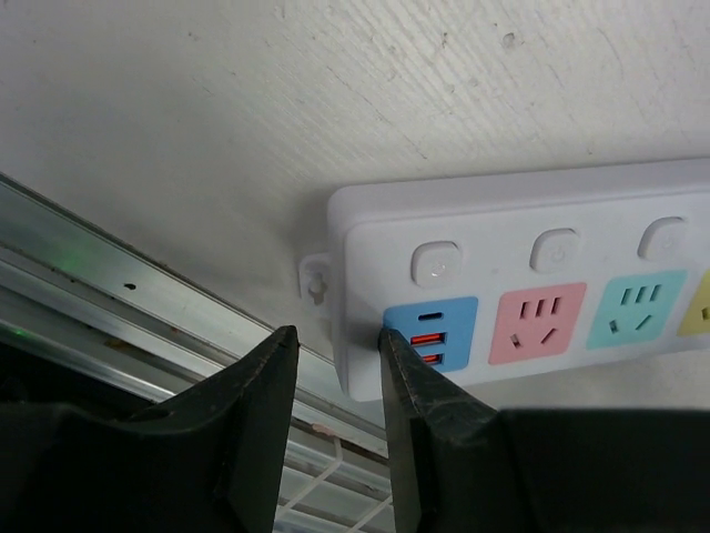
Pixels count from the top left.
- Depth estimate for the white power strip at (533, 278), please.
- about 146 millimetres
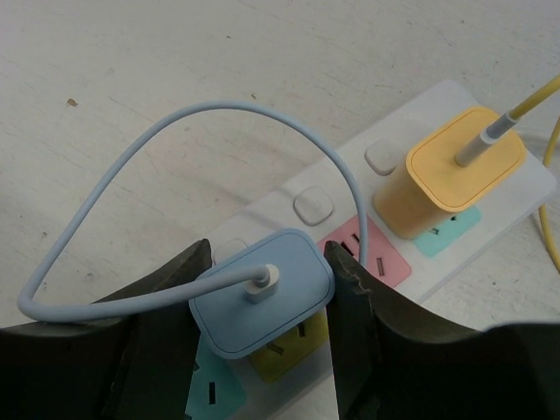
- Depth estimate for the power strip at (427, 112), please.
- about 190 millimetres
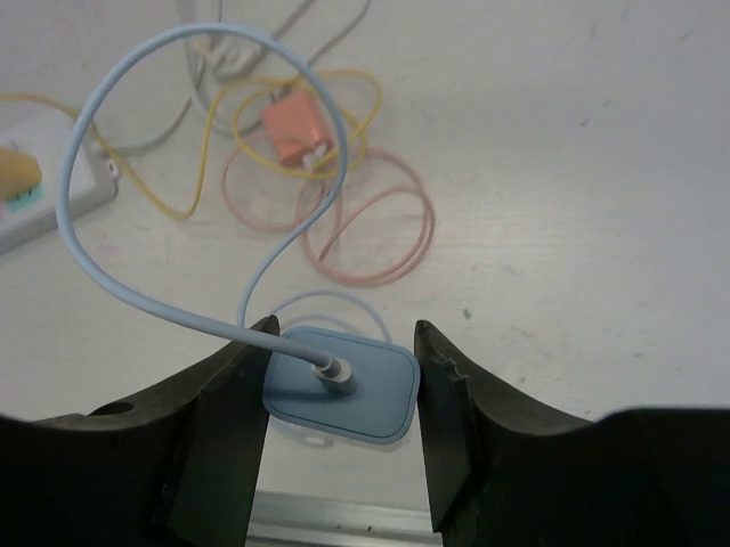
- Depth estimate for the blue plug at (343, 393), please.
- about 119 millimetres
